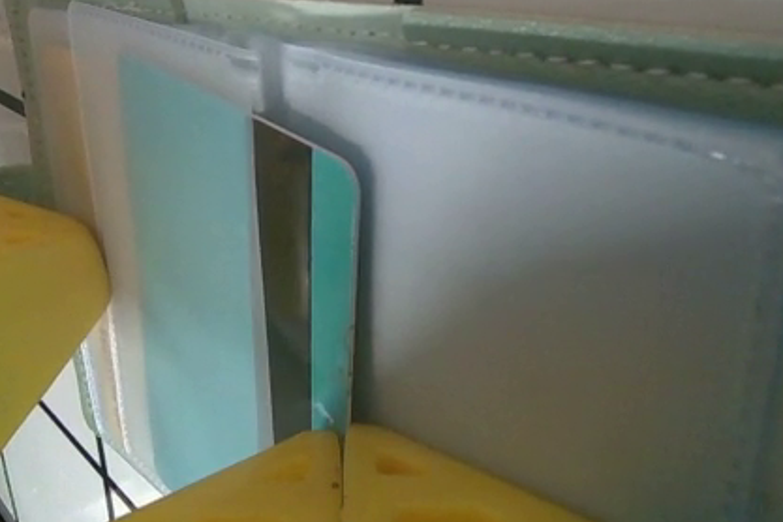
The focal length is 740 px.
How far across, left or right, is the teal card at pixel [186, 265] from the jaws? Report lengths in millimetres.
Measured left/right from the fingertips, the teal card at pixel [186, 265] sits 24 millimetres to the left.
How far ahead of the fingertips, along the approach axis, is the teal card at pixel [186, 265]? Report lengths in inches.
The forward offset of the teal card at pixel [186, 265] from the gripper's fingertips along the gripper's axis is 1.2 inches.
